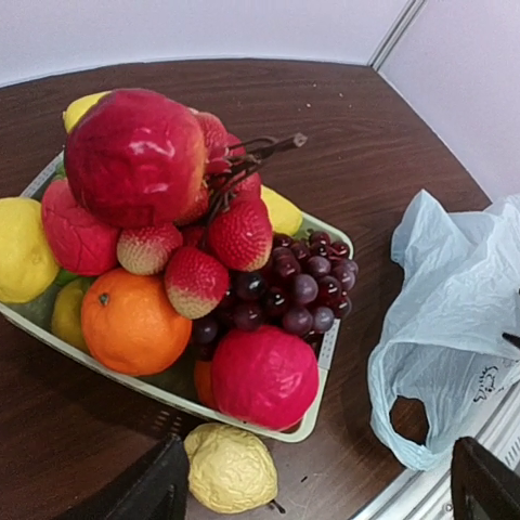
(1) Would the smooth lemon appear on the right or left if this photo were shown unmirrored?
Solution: left
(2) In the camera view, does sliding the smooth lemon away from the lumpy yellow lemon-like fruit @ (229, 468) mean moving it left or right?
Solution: left
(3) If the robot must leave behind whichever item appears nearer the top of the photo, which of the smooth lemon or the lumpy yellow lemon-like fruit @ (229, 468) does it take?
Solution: the lumpy yellow lemon-like fruit
